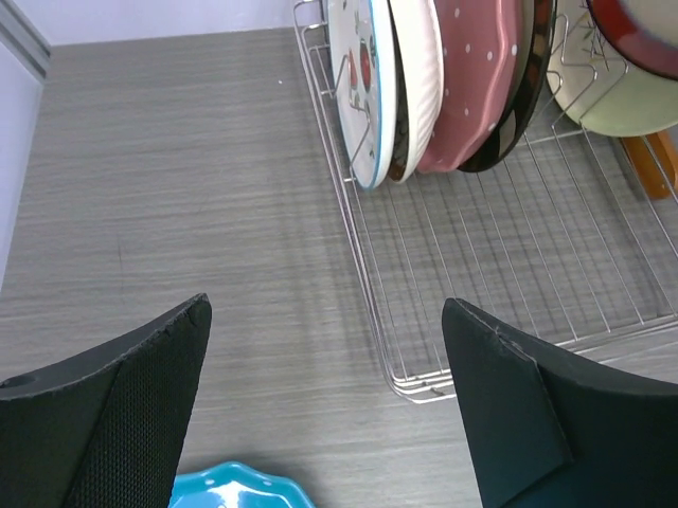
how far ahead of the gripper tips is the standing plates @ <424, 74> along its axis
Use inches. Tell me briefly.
6.9 inches or so.
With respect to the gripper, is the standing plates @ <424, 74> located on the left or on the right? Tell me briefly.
The standing plates @ <424, 74>? right.
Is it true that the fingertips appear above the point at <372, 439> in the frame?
Yes.
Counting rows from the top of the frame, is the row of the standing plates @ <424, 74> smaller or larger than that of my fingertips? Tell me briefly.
The row number is smaller for the standing plates @ <424, 74>.
